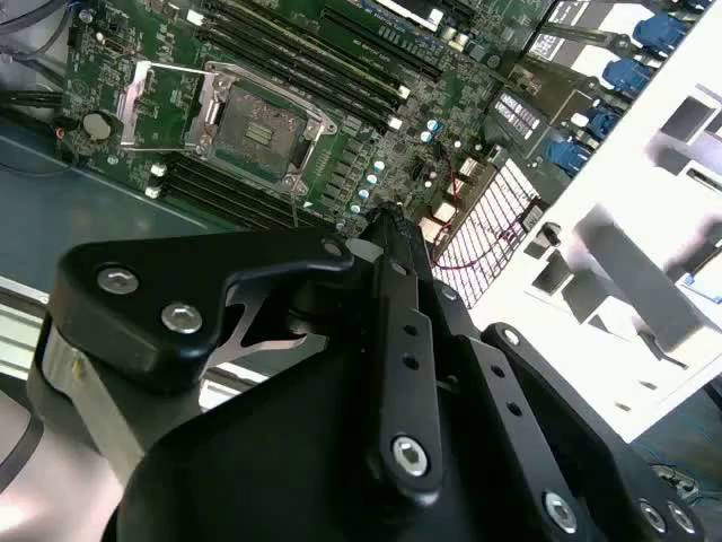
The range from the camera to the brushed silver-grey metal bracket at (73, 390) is 78mm.
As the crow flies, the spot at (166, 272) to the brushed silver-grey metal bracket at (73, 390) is 26mm.
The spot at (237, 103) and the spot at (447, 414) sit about 301mm from each other.
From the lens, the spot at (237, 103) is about 327mm away.
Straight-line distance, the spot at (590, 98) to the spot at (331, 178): 195mm.
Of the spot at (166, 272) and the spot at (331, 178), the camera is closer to the spot at (166, 272).
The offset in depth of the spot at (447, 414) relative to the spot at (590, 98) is -127mm.
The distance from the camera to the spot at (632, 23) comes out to 295mm.
